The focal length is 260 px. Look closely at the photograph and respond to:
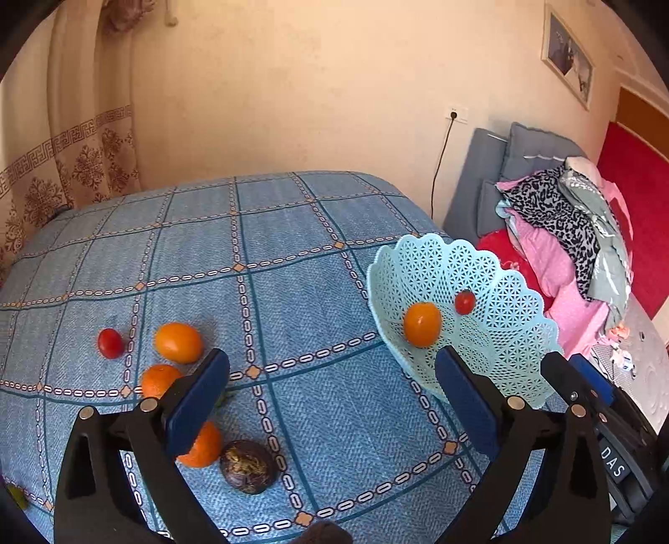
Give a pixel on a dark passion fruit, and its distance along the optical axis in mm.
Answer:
(248,465), 126 mm

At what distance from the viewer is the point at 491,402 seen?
0.064m

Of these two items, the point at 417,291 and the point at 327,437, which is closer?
the point at 327,437

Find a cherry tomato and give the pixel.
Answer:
(111,343)

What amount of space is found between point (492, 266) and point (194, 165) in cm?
110.6

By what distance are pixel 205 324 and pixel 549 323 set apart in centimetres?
35.9

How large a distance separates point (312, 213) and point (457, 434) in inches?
13.33

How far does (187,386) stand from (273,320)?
0.168m

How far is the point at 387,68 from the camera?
0.835 meters

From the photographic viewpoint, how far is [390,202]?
43.1cm

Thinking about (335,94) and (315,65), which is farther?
(335,94)

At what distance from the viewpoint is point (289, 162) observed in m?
1.045

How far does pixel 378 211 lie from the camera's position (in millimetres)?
400

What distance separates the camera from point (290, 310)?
250 millimetres

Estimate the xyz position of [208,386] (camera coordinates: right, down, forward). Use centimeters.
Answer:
(-4.7, 4.2, 8.4)

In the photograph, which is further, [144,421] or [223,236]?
[223,236]

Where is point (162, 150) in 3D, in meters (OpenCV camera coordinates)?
(-0.704, -0.525, 0.809)

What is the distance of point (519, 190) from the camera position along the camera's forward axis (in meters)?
1.075

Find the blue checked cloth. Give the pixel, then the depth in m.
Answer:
(293, 251), 0.313 m

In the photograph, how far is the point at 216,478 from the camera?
0.130 m
